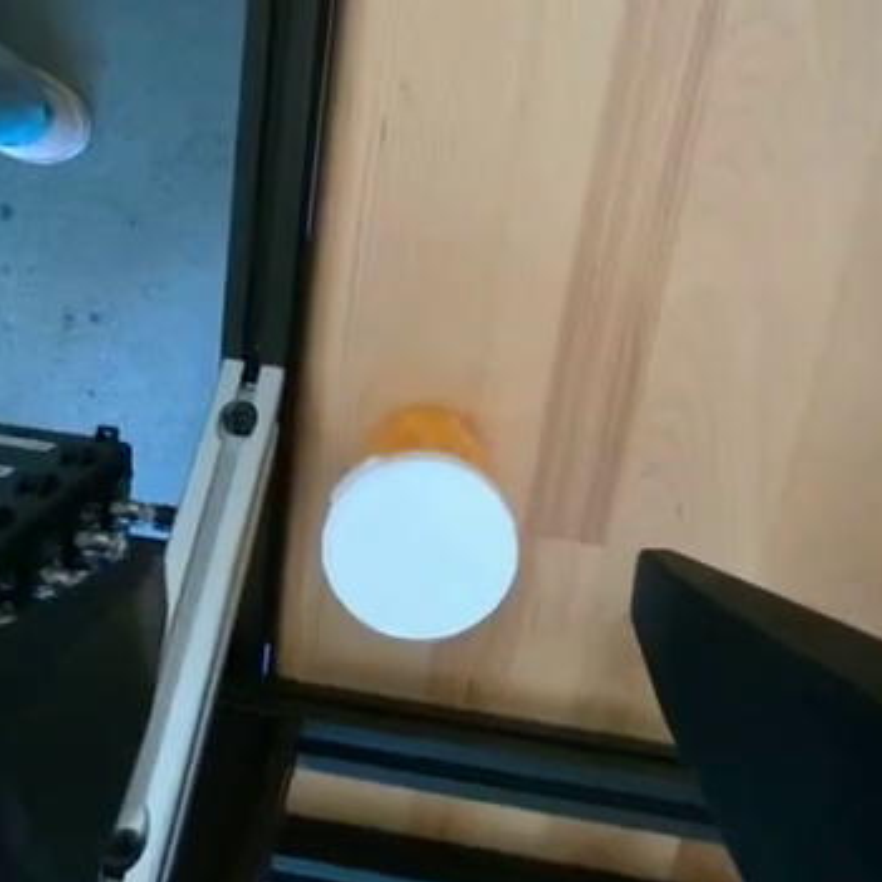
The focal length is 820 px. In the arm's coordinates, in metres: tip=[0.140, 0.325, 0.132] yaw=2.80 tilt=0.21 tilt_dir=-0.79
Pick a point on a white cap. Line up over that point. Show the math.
White cap: at (420, 528)
Where the gripper would land: (462, 389)
Offset right in the image ≈ -0.006 m
Offset up in the image ≈ -0.020 m
Image right, in the arm's axes = (cos(yaw), sin(yaw)) = (cos(2.80), sin(2.80)) = (-0.942, 0.335)
Image up, in the arm's axes = (-sin(yaw), cos(yaw)) = (-0.335, -0.942)
Move = offset right × image right + offset up × image up = -0.006 × (-0.942, 0.335) + (-0.020) × (-0.335, -0.942) = (0.012, 0.017) m
New position = tip + move = (0.140, 0.325) + (0.012, 0.017) = (0.152, 0.342) m
Distance to move = √(0.012² + 0.017²) = 0.021 m
Lined up already (within 0.02 m)? 0.021 ≥ 0.02, so no
